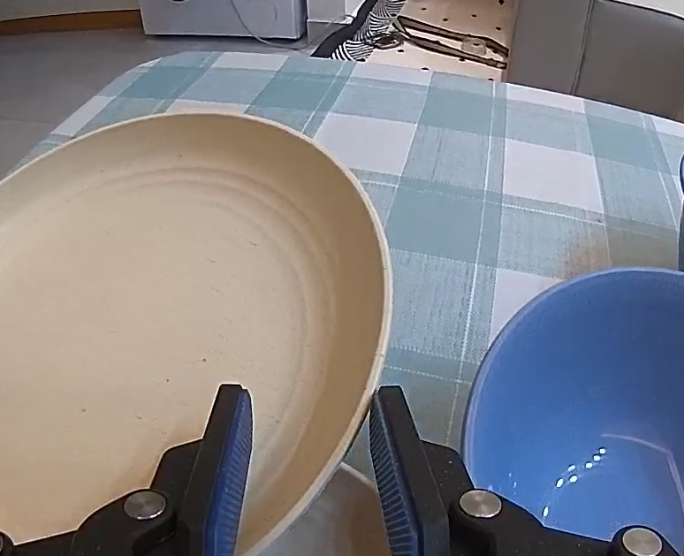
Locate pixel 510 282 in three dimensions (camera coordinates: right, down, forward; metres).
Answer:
(0.099, 0.003, 0.310)

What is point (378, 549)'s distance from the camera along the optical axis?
186 mm

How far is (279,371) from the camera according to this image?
0.162 metres

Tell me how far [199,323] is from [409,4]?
203.5cm

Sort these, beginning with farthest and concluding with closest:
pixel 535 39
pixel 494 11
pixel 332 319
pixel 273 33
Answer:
1. pixel 494 11
2. pixel 273 33
3. pixel 535 39
4. pixel 332 319

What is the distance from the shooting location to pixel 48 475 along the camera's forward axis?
0.142 meters

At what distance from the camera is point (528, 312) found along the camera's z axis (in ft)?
0.598

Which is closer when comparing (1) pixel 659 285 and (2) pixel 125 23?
(1) pixel 659 285

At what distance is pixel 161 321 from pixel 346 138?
278 millimetres

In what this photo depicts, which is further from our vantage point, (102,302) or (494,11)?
(494,11)

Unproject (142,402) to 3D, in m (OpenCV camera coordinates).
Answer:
(-0.061, 0.039, 0.157)

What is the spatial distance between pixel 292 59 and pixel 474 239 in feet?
1.001

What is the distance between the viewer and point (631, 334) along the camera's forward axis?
0.660ft

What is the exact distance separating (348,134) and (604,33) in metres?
1.058

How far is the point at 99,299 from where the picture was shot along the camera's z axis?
0.186 meters

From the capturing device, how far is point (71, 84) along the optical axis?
1571 mm

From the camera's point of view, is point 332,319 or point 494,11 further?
point 494,11

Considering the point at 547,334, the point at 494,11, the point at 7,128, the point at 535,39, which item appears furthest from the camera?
the point at 494,11

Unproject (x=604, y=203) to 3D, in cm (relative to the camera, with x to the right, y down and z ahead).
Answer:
(19.3, -5.3, 36.0)

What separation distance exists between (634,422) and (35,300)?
10.15 inches

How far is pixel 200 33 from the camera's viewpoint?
5.507ft

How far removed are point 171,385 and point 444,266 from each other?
20.0 centimetres

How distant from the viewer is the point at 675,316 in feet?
0.641
